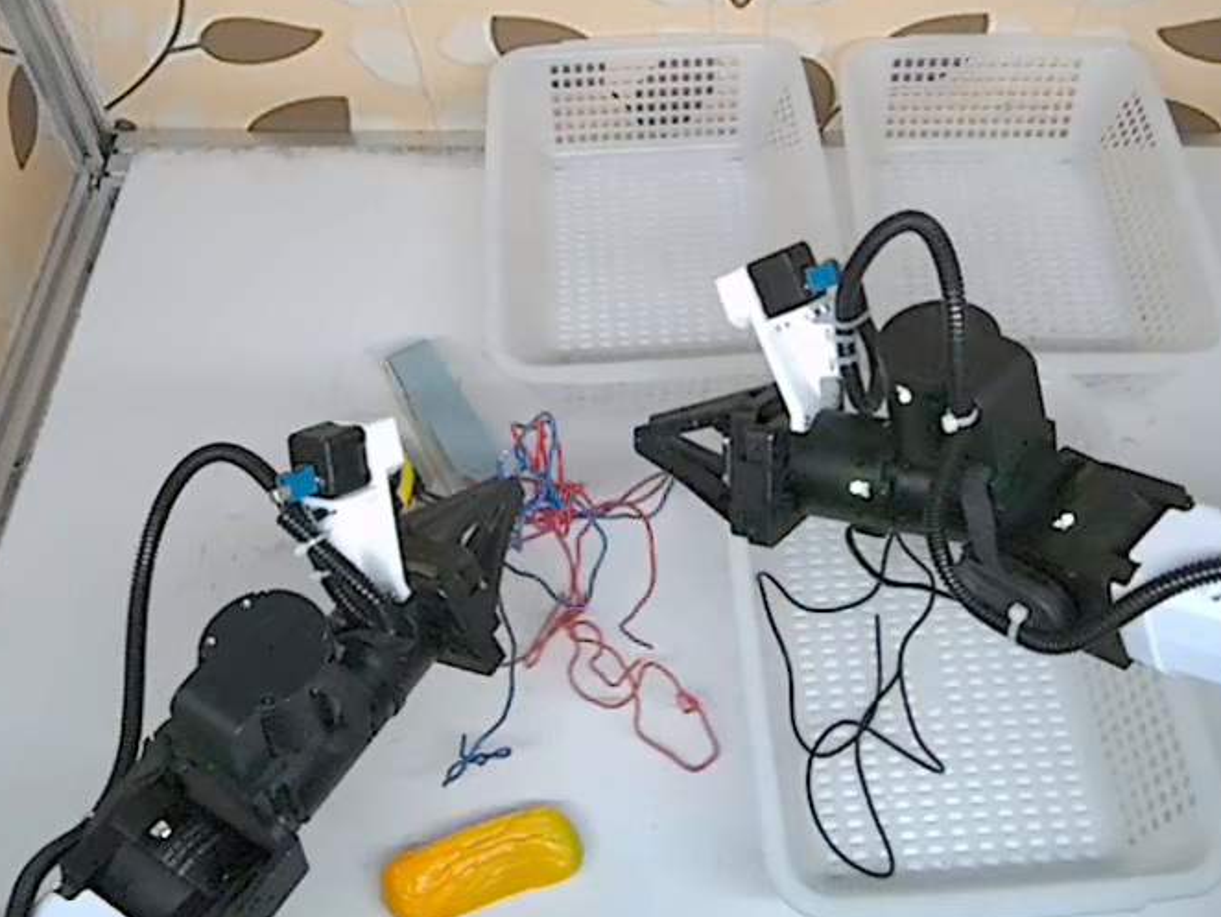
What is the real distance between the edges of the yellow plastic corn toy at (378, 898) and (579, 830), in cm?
12.3
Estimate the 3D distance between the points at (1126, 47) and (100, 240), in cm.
89.7
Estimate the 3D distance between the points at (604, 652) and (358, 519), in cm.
26.3
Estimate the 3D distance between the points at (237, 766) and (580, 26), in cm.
73.8
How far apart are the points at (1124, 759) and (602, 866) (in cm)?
32.8
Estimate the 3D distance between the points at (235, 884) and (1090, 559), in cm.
39.2
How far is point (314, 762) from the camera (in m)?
0.62
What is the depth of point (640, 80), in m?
1.16
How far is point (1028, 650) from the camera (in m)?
0.60
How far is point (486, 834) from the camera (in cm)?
80.7
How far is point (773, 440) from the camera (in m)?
0.68
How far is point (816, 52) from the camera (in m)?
1.18
